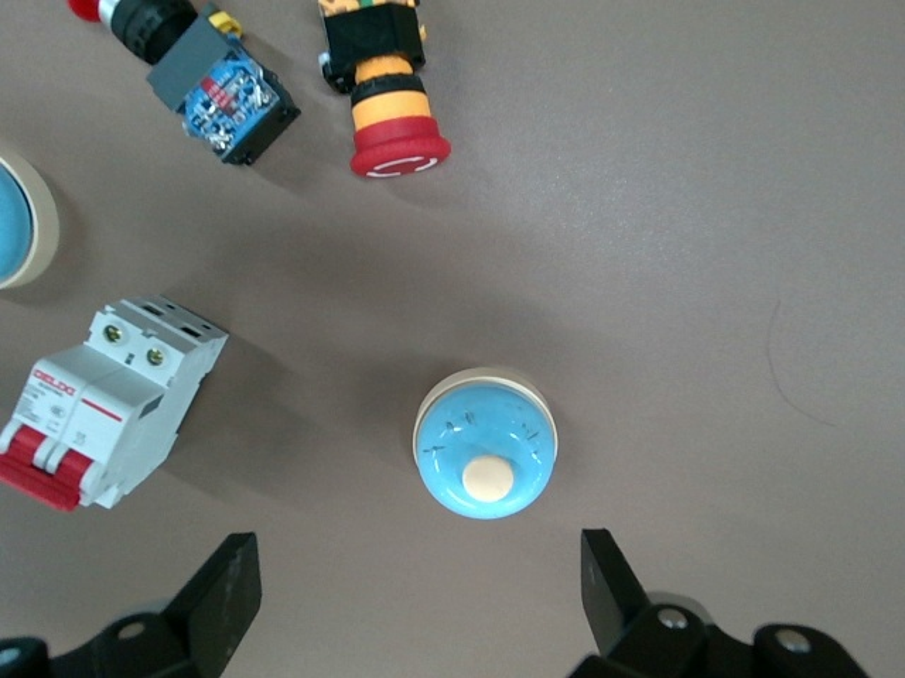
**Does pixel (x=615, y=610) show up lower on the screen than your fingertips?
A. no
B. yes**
B

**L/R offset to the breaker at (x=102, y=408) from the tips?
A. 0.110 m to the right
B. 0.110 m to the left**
B

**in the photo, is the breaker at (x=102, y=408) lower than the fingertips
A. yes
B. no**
B

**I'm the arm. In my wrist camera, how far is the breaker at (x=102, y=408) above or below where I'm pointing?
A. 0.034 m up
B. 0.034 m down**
A

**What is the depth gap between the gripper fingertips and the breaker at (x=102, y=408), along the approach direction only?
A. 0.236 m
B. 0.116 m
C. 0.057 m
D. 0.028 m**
D

